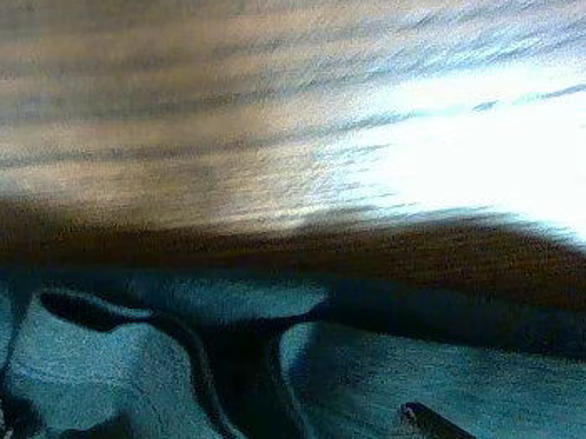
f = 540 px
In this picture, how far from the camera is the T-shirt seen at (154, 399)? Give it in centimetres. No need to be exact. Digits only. 13
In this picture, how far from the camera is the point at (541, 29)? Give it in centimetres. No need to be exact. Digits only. 12
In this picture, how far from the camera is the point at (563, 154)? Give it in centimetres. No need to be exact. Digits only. 13
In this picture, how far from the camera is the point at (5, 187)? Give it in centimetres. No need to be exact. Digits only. 12
